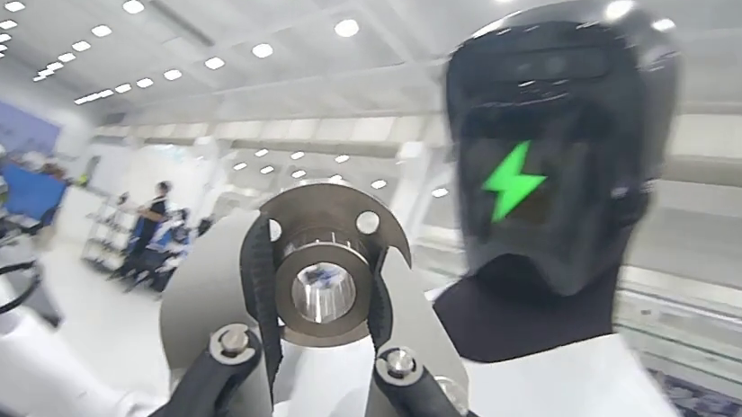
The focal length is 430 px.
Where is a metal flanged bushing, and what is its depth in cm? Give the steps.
Location: (333, 234)
Endpoints: (328, 183), (352, 341)
Size in the image = √((352 - 328)² + (341 - 183)²) = 160 px
True size ≈ 5.1 cm
Distance = focal length × true size / size in the image = 430 × 5.1 / 160 = 13.7 cm
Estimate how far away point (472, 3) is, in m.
4.777
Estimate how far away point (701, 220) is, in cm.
570.9
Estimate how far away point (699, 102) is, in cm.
469.5
